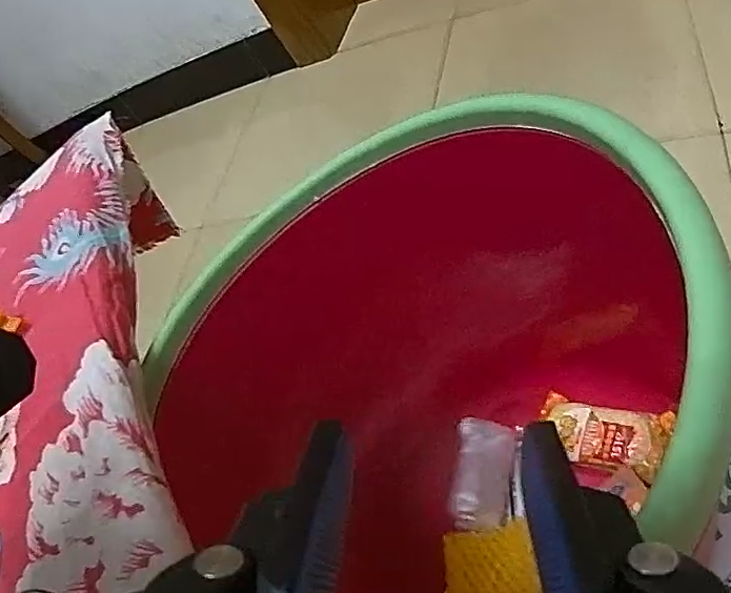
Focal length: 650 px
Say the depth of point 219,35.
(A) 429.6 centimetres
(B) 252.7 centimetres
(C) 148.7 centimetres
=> (C)
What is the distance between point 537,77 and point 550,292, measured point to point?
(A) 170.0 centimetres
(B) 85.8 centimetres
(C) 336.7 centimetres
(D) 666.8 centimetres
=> (B)
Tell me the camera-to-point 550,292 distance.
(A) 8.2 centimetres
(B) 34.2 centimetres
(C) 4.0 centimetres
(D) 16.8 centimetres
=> (B)
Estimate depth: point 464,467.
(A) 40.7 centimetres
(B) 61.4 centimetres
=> (A)
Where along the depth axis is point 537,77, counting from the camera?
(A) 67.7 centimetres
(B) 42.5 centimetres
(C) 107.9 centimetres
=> (C)
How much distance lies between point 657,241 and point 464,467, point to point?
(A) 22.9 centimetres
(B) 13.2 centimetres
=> (A)
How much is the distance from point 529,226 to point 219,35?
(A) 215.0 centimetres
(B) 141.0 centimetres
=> (B)
